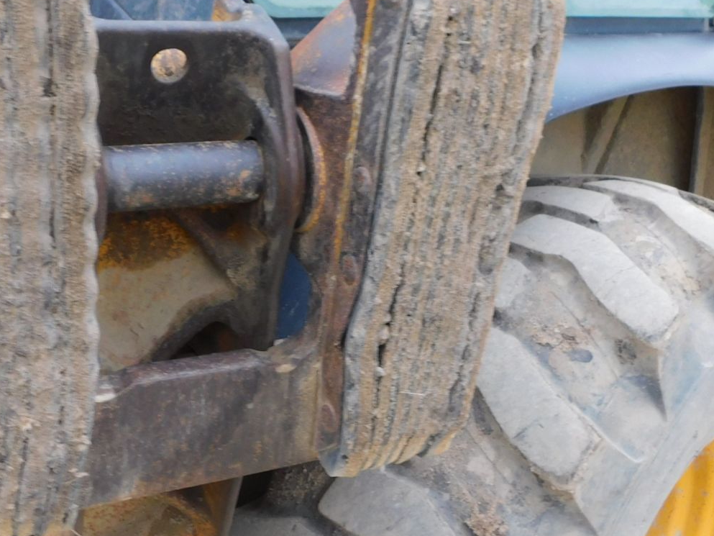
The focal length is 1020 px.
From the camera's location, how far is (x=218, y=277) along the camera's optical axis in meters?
1.00

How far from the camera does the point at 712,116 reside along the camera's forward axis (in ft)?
8.09

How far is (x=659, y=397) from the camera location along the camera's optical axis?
1365mm

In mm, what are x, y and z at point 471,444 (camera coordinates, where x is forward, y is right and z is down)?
(1316, 147, 227)

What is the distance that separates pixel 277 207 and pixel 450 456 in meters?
0.54

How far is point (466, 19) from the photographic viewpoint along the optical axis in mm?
851

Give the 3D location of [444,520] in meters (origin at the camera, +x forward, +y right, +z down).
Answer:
(1.29, 0.11, 0.32)

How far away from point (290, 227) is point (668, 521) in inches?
51.8

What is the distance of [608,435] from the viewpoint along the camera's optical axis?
4.36 feet

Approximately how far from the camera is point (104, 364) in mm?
940

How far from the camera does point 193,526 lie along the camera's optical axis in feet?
4.29

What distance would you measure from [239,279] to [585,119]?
124 cm

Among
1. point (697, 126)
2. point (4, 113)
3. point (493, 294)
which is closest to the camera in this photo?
point (4, 113)

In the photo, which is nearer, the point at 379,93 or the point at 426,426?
the point at 379,93

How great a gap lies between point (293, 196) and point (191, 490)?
55cm

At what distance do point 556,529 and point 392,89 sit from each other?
2.29 feet

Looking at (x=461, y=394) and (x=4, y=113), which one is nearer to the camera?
(x=4, y=113)

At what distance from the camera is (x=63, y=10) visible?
703 millimetres

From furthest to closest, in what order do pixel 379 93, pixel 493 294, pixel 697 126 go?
pixel 697 126, pixel 493 294, pixel 379 93

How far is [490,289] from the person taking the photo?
100 centimetres

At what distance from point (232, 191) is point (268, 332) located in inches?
7.6

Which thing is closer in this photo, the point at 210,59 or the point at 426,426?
the point at 210,59

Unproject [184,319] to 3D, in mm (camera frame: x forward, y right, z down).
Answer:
(1008, -171, 52)
